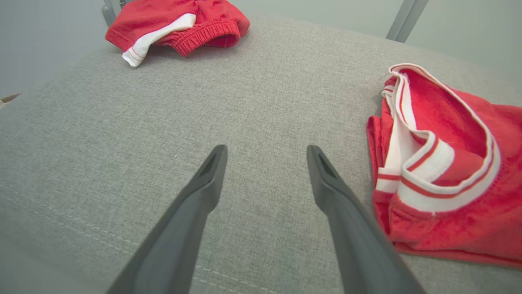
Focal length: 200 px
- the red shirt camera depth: 117 millimetres
